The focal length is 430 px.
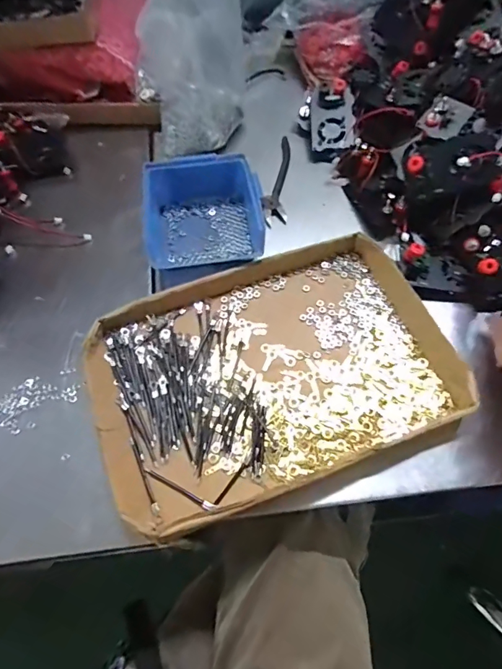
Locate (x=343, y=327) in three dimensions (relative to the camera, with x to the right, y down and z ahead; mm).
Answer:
(99, -7, 464)

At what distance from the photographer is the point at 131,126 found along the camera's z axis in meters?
0.61

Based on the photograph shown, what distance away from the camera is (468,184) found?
473 mm

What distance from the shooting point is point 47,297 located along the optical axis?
19.41 inches

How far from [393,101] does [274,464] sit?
0.48m

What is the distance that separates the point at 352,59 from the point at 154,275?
0.44 m

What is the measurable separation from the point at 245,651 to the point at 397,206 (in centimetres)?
50.1

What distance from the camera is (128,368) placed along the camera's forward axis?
43.9 cm

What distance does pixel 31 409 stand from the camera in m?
0.42

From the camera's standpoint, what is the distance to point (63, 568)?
814 mm

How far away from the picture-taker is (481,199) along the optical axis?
0.47m

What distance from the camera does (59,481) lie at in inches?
15.59

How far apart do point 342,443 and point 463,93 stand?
434mm

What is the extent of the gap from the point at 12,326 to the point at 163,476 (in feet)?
0.78

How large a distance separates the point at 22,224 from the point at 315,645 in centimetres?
55.1

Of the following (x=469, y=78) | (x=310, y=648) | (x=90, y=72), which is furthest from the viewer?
(x=90, y=72)

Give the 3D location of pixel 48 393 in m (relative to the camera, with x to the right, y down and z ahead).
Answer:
(-0.201, 0.059, 0.432)

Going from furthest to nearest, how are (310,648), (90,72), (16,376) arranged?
(90,72) > (16,376) > (310,648)

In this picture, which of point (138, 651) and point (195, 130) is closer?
point (138, 651)

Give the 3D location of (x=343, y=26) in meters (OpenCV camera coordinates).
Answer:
(0.136, -0.453, 0.638)

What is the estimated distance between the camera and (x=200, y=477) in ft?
1.28

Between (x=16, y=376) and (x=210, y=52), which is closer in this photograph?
(x=16, y=376)

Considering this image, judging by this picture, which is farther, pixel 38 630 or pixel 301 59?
pixel 38 630
